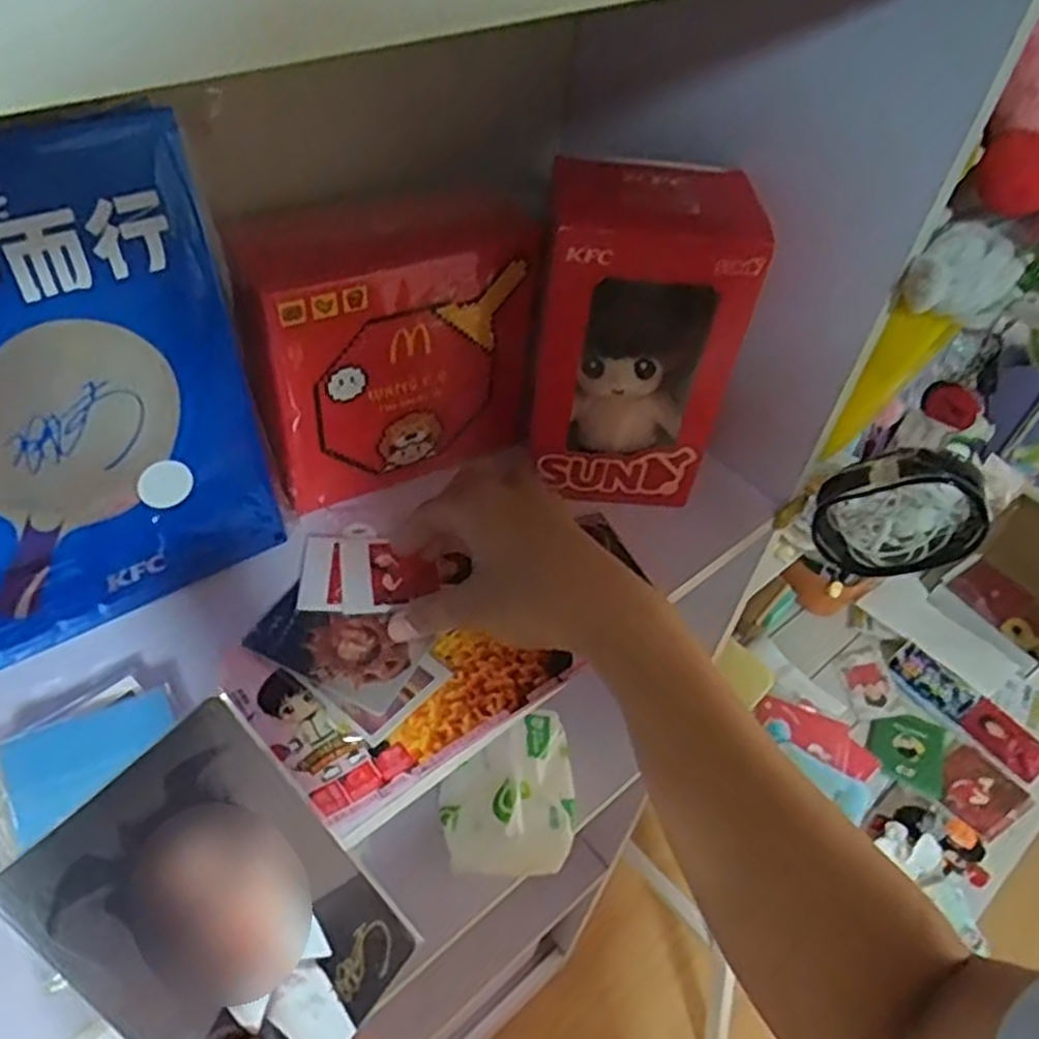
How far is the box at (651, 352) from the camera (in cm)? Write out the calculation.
Edge pixels: (668, 161), (637, 503)
True size ≈ 19.8 cm
Apparent size = √((668 − 637)² + (503 − 161)²) = 343 px
Focal length ≈ 800 px
Distance from the camera = focal length × true size ÷ apparent size = 800 × 19.8 ÷ 343 = 46.2 cm
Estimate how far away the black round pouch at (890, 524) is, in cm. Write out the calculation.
Edge pixels: (809, 522), (992, 522)
True size ≈ 11.3 cm
Apparent size = 992 − 809 = 183 px
Distance from the camera = focal length × true size ÷ apparent size = 800 × 11.3 ÷ 183 = 49.4 cm
